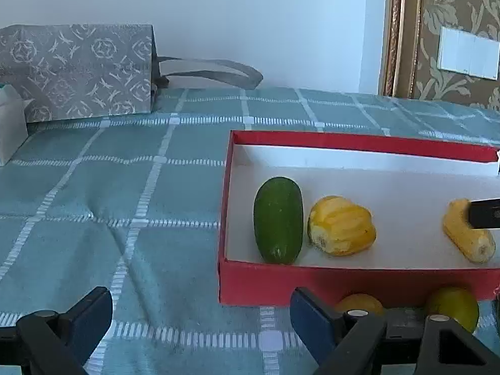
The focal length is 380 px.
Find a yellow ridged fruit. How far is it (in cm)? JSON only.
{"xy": [340, 226], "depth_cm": 23.5}
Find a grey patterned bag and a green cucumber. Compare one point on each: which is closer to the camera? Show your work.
Grey patterned bag: at (65, 70), depth ≈ 44.4 cm
Green cucumber: at (277, 219), depth ≈ 23.0 cm
Compare the depths: 23.0 < 44.4
Closer: green cucumber
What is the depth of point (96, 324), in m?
0.117
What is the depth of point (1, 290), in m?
0.216
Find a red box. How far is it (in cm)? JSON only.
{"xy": [382, 279], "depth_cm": 18.4}
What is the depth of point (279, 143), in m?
0.348
